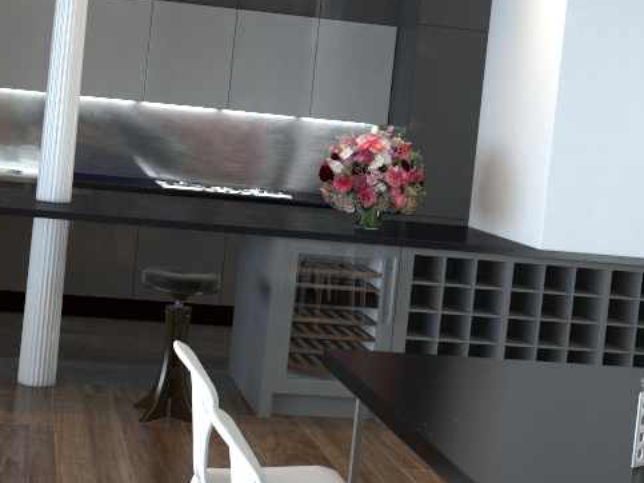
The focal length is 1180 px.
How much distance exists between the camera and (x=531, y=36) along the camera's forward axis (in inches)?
250

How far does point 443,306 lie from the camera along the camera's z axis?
20.5ft

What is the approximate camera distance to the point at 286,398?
600cm

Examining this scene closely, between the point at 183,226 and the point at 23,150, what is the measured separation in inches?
124

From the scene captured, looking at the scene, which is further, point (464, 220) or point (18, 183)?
point (464, 220)

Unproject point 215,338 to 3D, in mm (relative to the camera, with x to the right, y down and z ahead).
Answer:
(-692, 622, 7682)

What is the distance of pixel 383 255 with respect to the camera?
5949 mm

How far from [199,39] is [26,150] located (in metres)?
1.49

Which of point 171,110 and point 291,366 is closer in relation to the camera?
point 291,366

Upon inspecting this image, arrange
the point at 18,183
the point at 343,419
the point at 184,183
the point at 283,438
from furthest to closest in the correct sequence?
1. the point at 184,183
2. the point at 18,183
3. the point at 343,419
4. the point at 283,438

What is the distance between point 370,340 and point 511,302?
0.93 metres

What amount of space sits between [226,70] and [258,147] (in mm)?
744

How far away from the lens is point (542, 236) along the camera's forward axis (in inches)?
240

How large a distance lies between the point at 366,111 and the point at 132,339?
2.47 meters

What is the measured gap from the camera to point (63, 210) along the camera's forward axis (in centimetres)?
554

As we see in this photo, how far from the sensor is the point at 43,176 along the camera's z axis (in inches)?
231

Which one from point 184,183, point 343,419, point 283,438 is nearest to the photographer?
point 283,438

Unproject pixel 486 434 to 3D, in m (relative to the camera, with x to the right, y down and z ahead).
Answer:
(0.42, 0.50, 3.16)

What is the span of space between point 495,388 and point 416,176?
259 cm

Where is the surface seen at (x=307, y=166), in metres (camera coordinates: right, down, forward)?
(-0.11, -0.57, 8.88)

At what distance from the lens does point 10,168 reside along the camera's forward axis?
817 centimetres

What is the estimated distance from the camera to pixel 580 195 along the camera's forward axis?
6116 mm

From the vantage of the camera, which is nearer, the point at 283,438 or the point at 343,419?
the point at 283,438
